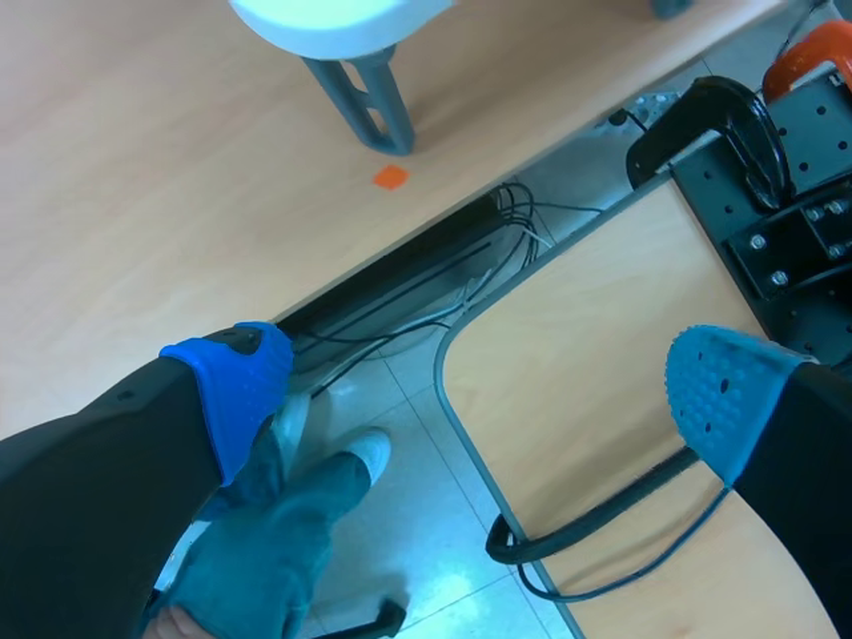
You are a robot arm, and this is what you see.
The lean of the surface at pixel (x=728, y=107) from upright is 12°.
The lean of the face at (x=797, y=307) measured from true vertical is 86°.
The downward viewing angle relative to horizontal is 81°.
